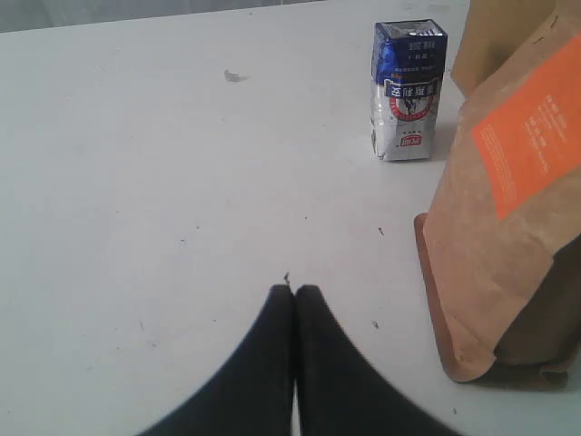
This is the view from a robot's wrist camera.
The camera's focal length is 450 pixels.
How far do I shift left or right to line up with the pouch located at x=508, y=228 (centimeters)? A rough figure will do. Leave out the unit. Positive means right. 9
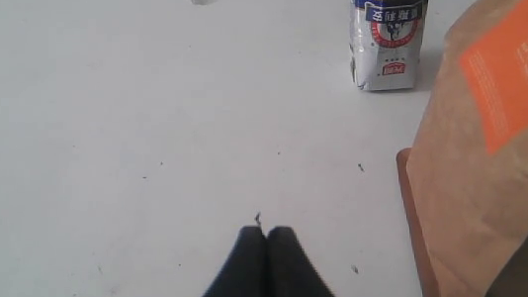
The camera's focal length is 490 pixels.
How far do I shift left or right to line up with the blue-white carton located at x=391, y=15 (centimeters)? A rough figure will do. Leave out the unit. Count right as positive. 8
